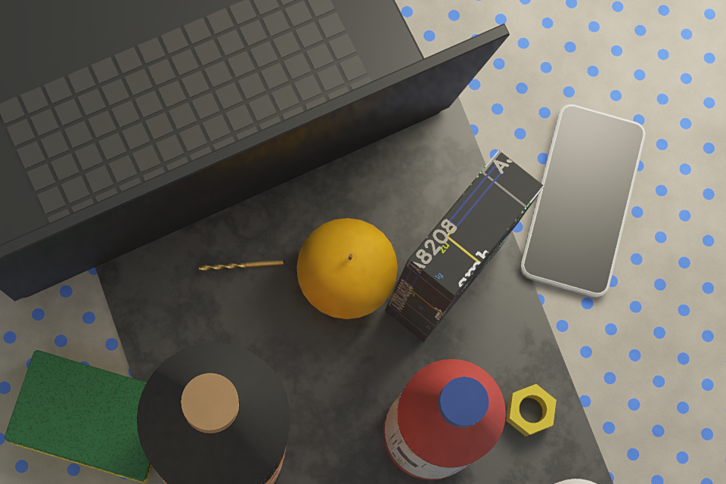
In the actual world, pixel (123,416) is how far from the bottle @ (444,420), in centimeters?
25.4 centimeters
what depth is the box @ (461,245) at
Report lengths in centimeters.
96.5 centimeters
How far do you reckon the sponge @ (80,416) is from the nut @ (543,401), in centimeters?
33.3 centimeters
Let me know the depth of the sponge @ (80,416). Report lengths in centimeters.
107.7 centimeters
Is the nut @ (543,401) less than 70 centimeters from the camera? (yes/no)
no
What's the depth to the bottle @ (444,420), in centimeters?
95.2 centimeters
Tell me how far it is between pixel (618,177) and the box @ (461,245). Report lengths in centimeters.
24.2 centimeters
In three-dimensional space, how far apart are pixel (356,91) and pixel (97,441), in centimeters?
32.7 centimeters
